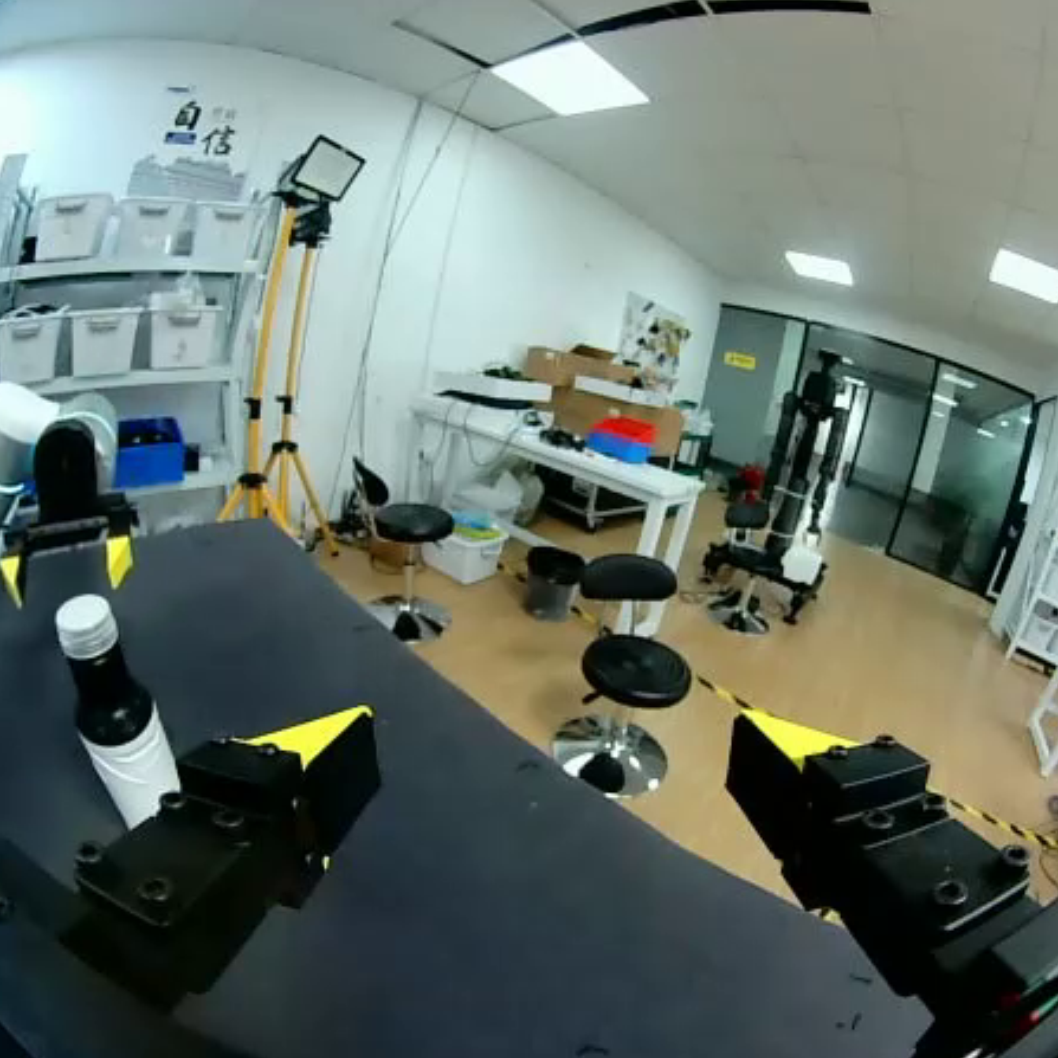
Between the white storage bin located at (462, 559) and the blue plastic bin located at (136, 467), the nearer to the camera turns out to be the blue plastic bin.
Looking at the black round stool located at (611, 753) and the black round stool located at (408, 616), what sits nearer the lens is the black round stool located at (611, 753).
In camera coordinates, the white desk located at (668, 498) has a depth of 179.8 cm.
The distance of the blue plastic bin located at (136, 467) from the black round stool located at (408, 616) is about 128.0 cm.
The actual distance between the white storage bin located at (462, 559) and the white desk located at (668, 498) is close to 111.6 cm.
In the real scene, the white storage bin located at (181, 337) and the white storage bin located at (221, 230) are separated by 42.8 cm, point to point.
